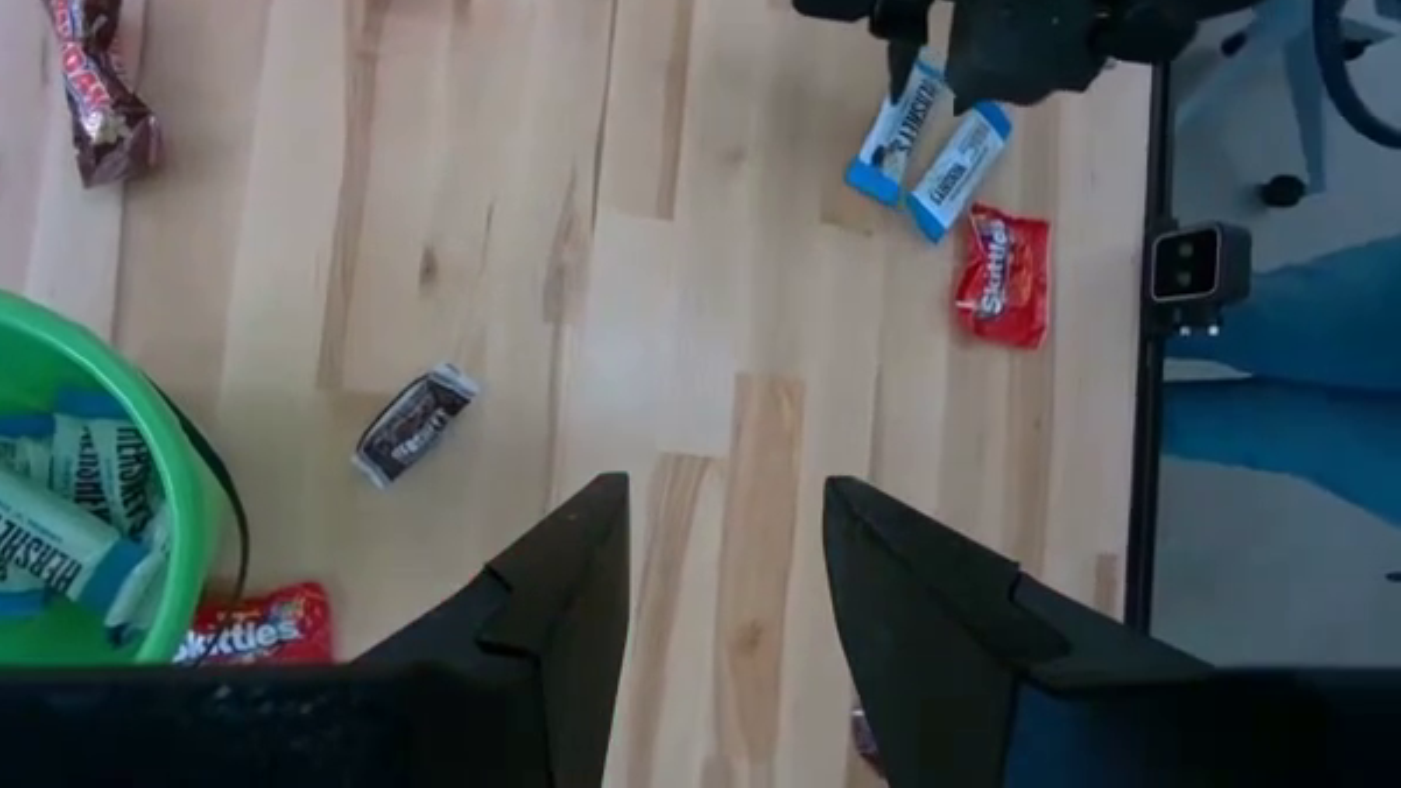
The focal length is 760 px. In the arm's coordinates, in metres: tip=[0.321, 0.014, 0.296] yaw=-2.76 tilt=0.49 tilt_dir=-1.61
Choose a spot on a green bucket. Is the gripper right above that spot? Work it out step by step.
Green bucket: pixel (15, 364)
Spot straight below the gripper: (563, 461)
Offset right in the picture ≈ -0.222 m
Offset up in the picture ≈ 0.041 m
Picture right, in the arm's axes = (cos(yaw), sin(yaw)) = (cos(-2.76), sin(-2.76)) = (-0.928, -0.372)
Picture up, in the arm's axes = (-sin(yaw), cos(yaw)) = (0.372, -0.928)
Move = offset right · picture right + offset up · picture up = -0.222 · (-0.928, -0.372) + 0.041 · (0.372, -0.928) = (0.221, 0.045) m
Goal = tip + move = (0.321, 0.014) + (0.221, 0.045) = (0.542, 0.059) m
Distance to move = √(0.221² + 0.045²) = 0.226 m
Lined up (within 0.02 m)? 0.226 ≥ 0.02, so no
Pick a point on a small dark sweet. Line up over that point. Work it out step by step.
Small dark sweet: pixel (404, 434)
Spot straight below the gripper: (563, 461)
Offset right in the picture ≈ -0.080 m
Offset up in the picture ≈ 0.014 m
Picture right, in the arm's axes = (cos(yaw), sin(yaw)) = (cos(-2.76), sin(-2.76)) = (-0.928, -0.372)
Picture up, in the arm's axes = (-sin(yaw), cos(yaw)) = (0.372, -0.928)
Move = offset right · picture right + offset up · picture up = -0.080 · (-0.928, -0.372) + 0.014 · (0.372, -0.928) = (0.079, 0.017) m
Goal = tip + move = (0.321, 0.014) + (0.079, 0.017) = (0.400, 0.031) m
Distance to move = √(0.079² + 0.017²) = 0.081 m
Lined up before moving (within 0.02 m)? 0.081 ≥ 0.02, so no
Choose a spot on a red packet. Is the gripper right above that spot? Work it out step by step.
Red packet: pixel (1005, 273)
Spot straight below the gripper: (563, 461)
Offset right in the picture ≈ 0.262 m
Offset up in the picture ≈ 0.111 m
Picture right, in the arm's axes = (cos(yaw), sin(yaw)) = (cos(-2.76), sin(-2.76)) = (-0.928, -0.372)
Picture up, in the arm's axes = (-sin(yaw), cos(yaw)) = (0.372, -0.928)
Move = offset right · picture right + offset up · picture up = 0.262 · (-0.928, -0.372) + 0.111 · (0.372, -0.928) = (-0.202, -0.200) m
Goal = tip + move = (0.321, 0.014) + (-0.202, -0.200) = (0.119, -0.186) m
Distance to move = √((-0.202)² + (-0.200)²) = 0.284 m
Lined up (within 0.02 m)? 0.284 ≥ 0.02, so no
